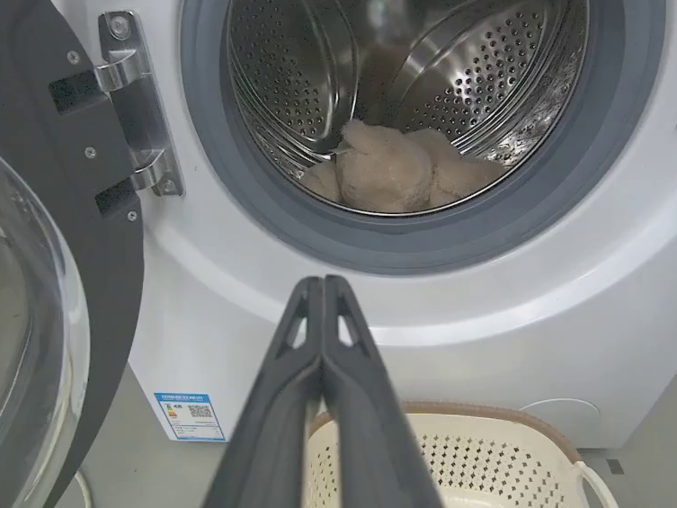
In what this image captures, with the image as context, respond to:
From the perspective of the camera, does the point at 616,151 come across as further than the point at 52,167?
Yes

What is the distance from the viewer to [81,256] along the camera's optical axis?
292 mm

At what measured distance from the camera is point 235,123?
35.7cm

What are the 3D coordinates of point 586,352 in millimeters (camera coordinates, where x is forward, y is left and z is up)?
(446, -254, -101)

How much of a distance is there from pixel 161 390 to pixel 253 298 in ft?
0.645

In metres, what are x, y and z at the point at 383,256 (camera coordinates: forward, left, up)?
(0.414, -0.041, -0.003)

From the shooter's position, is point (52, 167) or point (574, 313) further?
point (574, 313)

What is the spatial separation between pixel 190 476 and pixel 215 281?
33.3 centimetres

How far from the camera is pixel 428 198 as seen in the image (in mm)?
592

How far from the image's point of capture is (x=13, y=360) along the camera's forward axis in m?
0.277

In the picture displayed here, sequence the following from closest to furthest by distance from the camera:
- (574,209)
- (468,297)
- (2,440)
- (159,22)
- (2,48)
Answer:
(2,48), (2,440), (159,22), (574,209), (468,297)

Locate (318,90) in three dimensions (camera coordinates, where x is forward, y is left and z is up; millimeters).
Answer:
(695, 33, 258)

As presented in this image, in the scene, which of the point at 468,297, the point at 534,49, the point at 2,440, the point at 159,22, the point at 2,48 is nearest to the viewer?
the point at 2,48

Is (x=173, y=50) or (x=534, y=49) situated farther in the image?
(x=534, y=49)

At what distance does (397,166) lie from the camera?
0.557 meters

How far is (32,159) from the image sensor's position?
25.0 cm

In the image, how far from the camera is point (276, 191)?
0.402m

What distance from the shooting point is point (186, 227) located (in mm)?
402

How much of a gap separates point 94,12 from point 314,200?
24.7cm

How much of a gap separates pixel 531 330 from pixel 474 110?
413 mm

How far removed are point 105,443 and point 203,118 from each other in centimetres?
54.2

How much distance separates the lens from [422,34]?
64.5 centimetres

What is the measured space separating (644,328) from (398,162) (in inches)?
12.69
